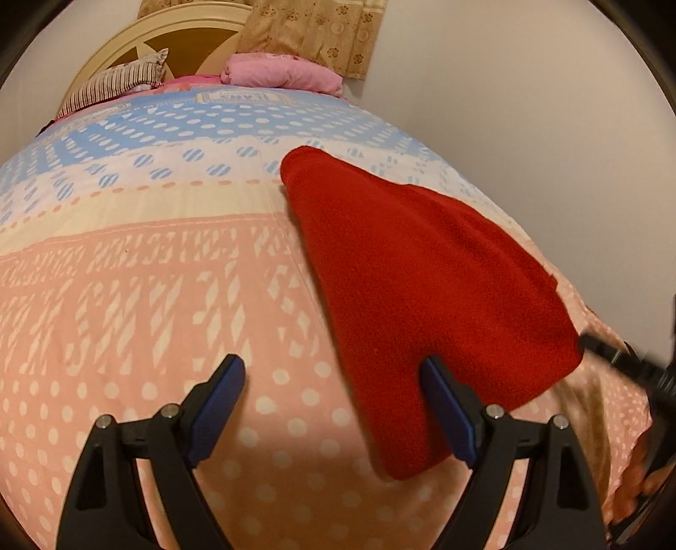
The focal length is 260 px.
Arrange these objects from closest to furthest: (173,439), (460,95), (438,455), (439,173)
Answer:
(173,439) → (438,455) → (439,173) → (460,95)

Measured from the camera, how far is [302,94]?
77.3 cm

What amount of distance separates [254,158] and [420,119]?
5.435 ft

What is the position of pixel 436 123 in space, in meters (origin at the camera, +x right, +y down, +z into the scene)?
(0.686, -1.057, 1.303)

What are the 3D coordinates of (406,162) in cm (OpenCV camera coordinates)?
(14.4, -23.6, 42.7)

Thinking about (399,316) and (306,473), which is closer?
(306,473)

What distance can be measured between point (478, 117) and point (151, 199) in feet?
5.11

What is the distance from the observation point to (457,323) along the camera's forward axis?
12.2cm

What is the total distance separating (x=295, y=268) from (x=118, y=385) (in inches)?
5.55

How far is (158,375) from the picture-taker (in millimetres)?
107

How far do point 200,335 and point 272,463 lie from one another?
0.08 m

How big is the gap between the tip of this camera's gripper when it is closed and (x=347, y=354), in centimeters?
1.0

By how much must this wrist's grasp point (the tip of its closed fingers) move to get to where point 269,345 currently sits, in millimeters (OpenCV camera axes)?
(-33, -3, 8)

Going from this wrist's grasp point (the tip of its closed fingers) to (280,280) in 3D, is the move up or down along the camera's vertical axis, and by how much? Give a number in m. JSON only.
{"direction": "up", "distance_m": 0.040}

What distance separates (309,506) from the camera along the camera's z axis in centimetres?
8.5

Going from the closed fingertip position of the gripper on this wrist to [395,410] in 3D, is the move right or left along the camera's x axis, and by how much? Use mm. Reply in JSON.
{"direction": "right", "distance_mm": 30}

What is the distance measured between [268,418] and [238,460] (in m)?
0.03

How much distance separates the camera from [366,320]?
0.13 m

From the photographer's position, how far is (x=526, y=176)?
89.0 centimetres

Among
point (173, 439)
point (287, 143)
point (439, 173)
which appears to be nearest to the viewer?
point (173, 439)

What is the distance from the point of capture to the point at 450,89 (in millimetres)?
1105

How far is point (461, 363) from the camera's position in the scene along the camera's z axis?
110mm

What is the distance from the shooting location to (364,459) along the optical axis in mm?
106

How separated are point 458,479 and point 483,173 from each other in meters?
1.47

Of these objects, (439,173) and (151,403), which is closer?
(151,403)

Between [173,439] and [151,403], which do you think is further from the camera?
[151,403]

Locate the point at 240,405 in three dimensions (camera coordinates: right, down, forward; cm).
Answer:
(-4.3, 5.7, 11.1)
